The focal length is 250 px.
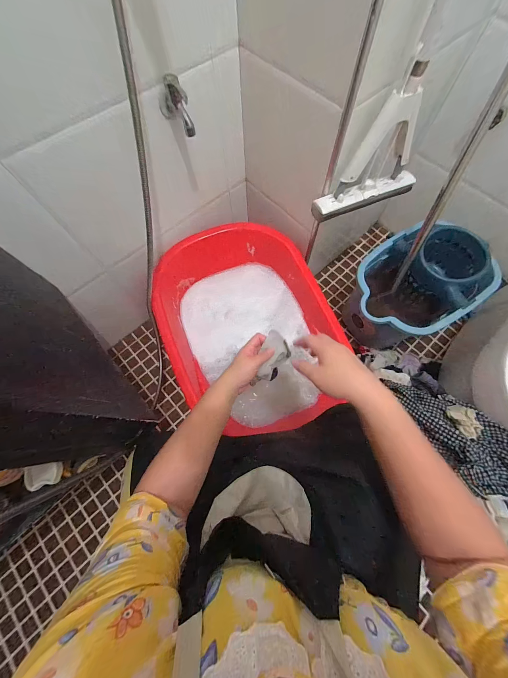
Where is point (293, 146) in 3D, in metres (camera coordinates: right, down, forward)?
(0.106, -0.512, 0.655)

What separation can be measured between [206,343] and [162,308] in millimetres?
171

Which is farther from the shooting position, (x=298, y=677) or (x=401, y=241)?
(x=401, y=241)

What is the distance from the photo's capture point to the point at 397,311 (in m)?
0.834

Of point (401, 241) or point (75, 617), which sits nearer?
point (75, 617)

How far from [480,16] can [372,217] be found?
0.589 meters

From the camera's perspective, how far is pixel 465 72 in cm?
69.9

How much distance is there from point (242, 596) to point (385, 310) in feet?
2.850

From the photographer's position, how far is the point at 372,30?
361mm

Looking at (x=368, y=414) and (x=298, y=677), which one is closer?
(x=298, y=677)

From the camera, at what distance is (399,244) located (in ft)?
2.369

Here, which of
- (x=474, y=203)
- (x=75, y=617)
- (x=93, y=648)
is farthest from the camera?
(x=474, y=203)

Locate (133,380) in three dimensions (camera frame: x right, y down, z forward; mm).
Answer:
(-442, 153, 911)

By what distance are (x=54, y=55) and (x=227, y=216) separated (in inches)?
27.34

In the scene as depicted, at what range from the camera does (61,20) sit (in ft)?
2.534

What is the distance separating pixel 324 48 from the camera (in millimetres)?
459

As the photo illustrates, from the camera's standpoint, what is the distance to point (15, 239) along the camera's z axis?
1.668 feet

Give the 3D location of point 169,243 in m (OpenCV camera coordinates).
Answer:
(-0.261, -0.296, 0.771)

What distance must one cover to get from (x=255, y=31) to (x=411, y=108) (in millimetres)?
355

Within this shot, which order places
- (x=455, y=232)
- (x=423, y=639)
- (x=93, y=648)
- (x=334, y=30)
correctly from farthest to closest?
(x=455, y=232), (x=334, y=30), (x=423, y=639), (x=93, y=648)

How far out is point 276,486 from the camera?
0.442 m

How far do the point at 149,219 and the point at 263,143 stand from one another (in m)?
0.409

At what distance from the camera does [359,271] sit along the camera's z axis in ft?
2.329
